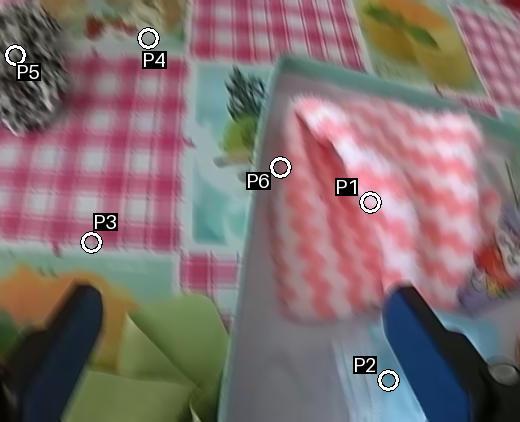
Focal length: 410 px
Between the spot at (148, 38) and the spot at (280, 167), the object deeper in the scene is the spot at (148, 38).
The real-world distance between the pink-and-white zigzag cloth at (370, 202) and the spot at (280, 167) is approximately 48 mm.
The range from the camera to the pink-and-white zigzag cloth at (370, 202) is 184 mm.
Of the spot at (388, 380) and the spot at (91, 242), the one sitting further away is the spot at (91, 242).
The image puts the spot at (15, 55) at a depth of 175 mm.
